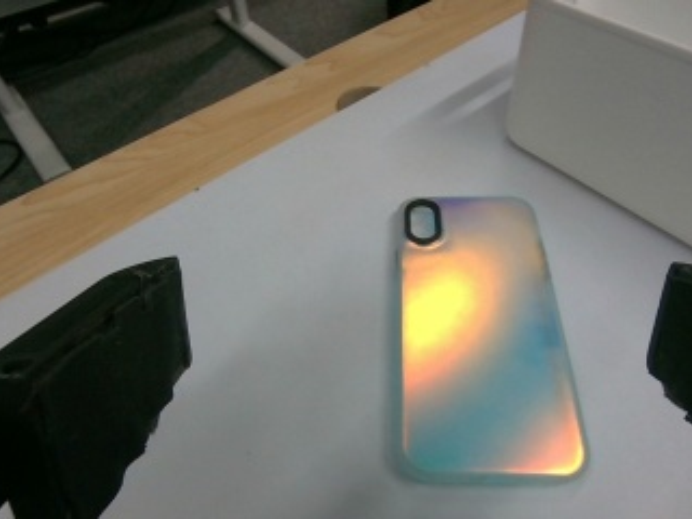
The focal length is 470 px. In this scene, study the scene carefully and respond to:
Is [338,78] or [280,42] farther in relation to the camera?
[280,42]

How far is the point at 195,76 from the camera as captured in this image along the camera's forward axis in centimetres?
152.7

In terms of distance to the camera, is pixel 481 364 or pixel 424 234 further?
pixel 424 234

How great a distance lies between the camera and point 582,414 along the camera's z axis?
0.191 m

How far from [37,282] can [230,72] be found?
1442 mm

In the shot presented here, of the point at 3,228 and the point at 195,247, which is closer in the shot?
the point at 195,247

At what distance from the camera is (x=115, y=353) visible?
0.227 ft

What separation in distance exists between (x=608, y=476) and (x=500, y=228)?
12.7cm

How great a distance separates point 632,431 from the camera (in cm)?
18.6

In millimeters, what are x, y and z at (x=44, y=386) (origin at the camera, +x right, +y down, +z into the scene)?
(-36, 15, 57)

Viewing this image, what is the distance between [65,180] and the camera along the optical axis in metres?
0.323

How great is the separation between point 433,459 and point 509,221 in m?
0.133

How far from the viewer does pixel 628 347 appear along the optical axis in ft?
0.683

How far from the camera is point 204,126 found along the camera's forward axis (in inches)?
13.93

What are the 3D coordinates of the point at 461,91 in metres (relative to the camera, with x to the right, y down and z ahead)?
(0.084, -0.121, 0.333)

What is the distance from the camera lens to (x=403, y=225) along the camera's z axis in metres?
0.255

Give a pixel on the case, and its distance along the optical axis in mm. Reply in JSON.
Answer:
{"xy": [478, 336], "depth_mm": 214}

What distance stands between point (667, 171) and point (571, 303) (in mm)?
81
